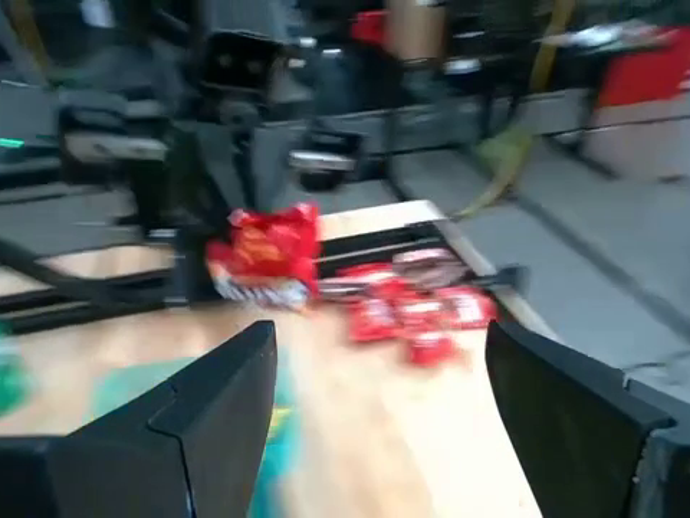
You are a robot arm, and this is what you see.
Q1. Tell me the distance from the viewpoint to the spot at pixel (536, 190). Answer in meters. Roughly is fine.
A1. 2.8 meters

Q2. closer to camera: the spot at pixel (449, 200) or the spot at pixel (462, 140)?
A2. The spot at pixel (449, 200)

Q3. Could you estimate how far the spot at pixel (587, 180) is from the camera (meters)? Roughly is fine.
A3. 2.9 meters

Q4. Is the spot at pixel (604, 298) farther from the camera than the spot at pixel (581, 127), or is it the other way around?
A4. The spot at pixel (581, 127)

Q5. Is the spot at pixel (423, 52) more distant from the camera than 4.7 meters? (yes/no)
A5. No

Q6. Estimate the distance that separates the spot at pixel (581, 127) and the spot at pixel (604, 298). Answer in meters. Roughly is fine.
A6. 1.6 meters

